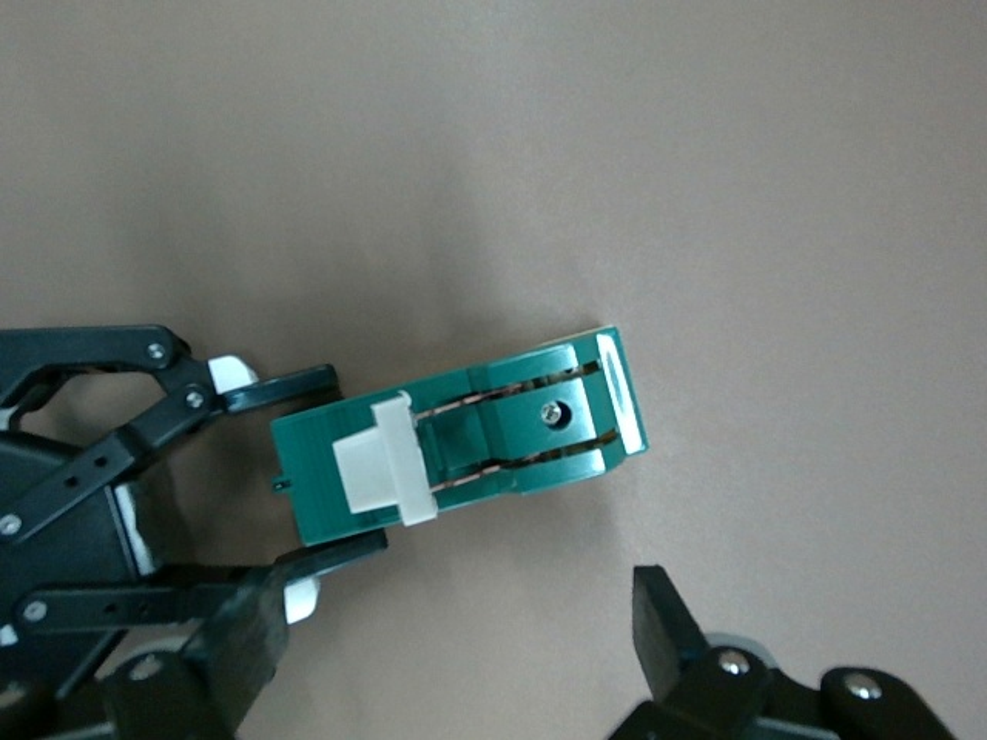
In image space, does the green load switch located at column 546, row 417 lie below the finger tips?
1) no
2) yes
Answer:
1)
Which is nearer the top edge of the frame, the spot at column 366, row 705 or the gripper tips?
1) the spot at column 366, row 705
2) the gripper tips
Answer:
2)
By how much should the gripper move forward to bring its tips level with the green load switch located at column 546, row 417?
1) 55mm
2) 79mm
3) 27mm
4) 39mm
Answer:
3)
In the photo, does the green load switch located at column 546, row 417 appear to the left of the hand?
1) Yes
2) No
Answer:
2)
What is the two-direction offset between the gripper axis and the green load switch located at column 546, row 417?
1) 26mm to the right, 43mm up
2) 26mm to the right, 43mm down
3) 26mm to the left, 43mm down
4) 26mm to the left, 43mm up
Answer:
1)
